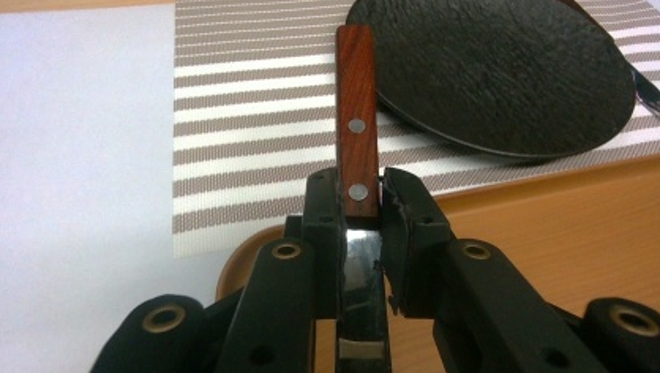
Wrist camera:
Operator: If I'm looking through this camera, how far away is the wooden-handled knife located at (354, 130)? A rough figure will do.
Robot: Looks like 10 centimeters.
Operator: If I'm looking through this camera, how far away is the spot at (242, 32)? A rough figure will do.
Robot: Looks like 28 centimeters.
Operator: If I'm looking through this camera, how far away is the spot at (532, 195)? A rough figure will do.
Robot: Looks like 20 centimeters.
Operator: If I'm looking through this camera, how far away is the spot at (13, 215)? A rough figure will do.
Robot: Looks like 18 centimeters.
